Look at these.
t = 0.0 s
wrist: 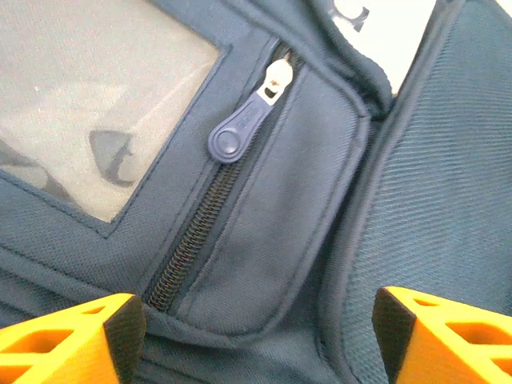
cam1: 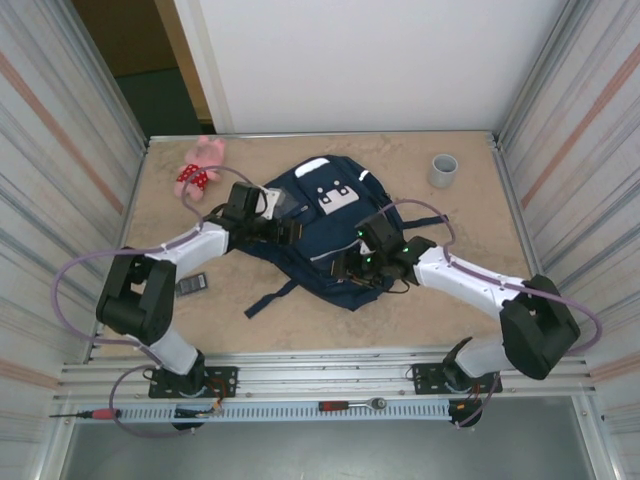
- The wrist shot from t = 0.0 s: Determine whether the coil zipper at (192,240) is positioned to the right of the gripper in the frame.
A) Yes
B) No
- B) No
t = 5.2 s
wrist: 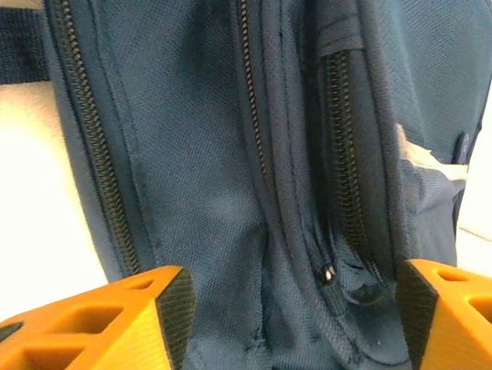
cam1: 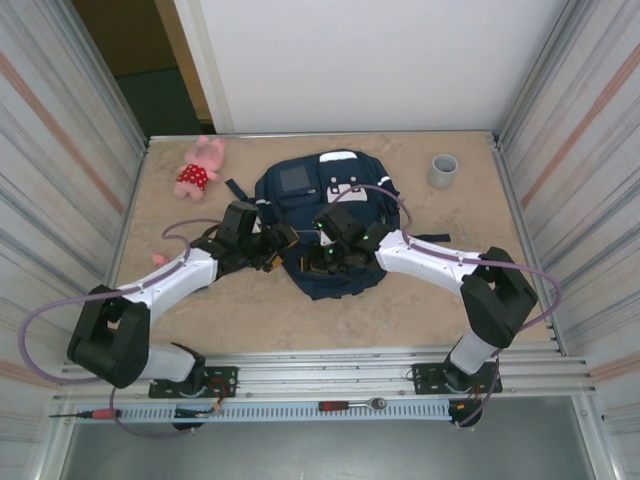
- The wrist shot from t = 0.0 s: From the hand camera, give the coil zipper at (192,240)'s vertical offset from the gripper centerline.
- 7 mm up.
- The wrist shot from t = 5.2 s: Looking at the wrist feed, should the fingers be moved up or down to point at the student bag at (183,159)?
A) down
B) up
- B) up
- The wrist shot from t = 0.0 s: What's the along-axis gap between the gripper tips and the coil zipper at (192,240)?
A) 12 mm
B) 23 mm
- B) 23 mm
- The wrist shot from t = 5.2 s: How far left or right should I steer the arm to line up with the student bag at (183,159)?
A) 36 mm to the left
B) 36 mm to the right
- A) 36 mm to the left
